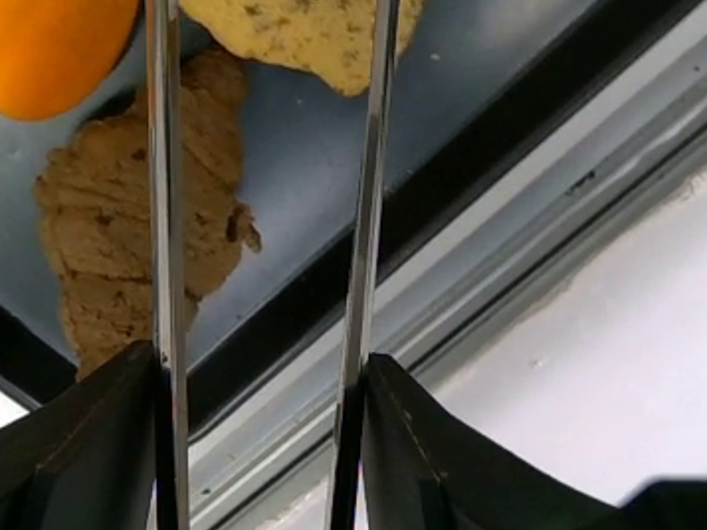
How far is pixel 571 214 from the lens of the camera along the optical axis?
13.17 inches

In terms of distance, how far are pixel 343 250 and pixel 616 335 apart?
0.134m

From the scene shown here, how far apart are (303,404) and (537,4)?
0.608 feet

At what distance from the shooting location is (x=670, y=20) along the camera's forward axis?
28.0 cm

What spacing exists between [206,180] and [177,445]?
119mm

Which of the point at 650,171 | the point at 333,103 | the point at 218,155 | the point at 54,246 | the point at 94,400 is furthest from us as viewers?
the point at 650,171

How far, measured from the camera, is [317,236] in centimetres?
30.5

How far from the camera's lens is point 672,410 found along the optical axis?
379 millimetres

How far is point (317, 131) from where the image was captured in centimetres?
28.7

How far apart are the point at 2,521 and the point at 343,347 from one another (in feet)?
0.776

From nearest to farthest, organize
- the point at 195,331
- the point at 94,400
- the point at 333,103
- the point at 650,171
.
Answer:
the point at 94,400 < the point at 333,103 < the point at 195,331 < the point at 650,171

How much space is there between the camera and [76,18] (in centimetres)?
21.8

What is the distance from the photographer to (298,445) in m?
0.348

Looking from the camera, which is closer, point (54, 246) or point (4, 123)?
point (54, 246)

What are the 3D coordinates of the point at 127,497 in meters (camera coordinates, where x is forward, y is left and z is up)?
(0.117, 0.035, -0.036)

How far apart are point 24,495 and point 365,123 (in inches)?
8.89

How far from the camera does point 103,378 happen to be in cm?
12.2

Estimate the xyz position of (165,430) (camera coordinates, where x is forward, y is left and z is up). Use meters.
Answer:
(0.141, 0.035, -0.031)

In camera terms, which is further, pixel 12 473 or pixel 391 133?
pixel 391 133

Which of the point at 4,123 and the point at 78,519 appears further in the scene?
the point at 4,123

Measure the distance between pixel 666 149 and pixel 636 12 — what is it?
6.5 centimetres

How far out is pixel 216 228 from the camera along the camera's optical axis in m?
0.251

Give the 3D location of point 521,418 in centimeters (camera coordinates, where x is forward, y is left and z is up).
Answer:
(36.0, -7.6, -7.0)
